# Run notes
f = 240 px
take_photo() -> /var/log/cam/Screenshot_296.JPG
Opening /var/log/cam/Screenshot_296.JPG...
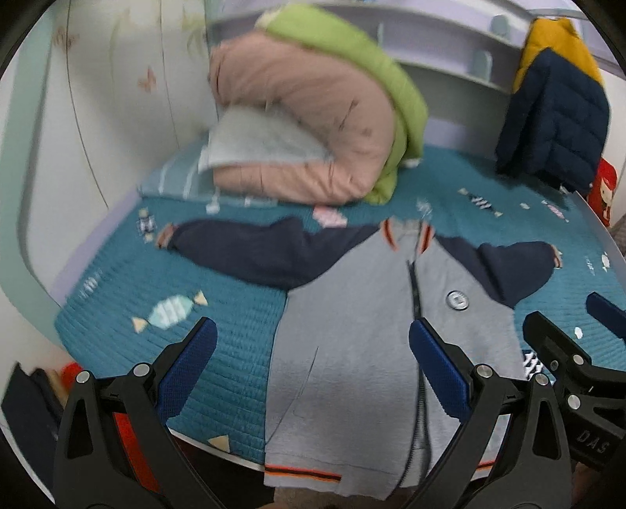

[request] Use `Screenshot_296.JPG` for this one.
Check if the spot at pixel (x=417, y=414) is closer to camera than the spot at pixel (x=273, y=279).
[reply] Yes
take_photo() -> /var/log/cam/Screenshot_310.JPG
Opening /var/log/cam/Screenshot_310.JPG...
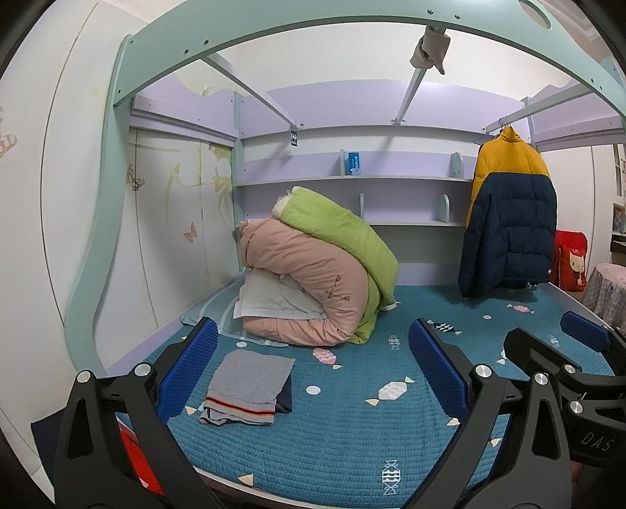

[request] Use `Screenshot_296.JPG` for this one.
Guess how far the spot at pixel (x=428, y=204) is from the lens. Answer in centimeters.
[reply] 63.1
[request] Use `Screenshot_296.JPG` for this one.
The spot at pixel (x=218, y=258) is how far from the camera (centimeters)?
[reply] 48.5
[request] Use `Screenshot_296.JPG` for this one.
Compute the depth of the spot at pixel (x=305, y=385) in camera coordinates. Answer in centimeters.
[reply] 31.0
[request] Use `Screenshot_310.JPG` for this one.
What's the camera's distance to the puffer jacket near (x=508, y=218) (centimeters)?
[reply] 84.0
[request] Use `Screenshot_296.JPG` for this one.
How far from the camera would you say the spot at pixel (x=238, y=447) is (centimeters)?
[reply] 24.3
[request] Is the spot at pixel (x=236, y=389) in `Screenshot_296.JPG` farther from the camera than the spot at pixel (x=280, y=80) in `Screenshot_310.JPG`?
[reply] No
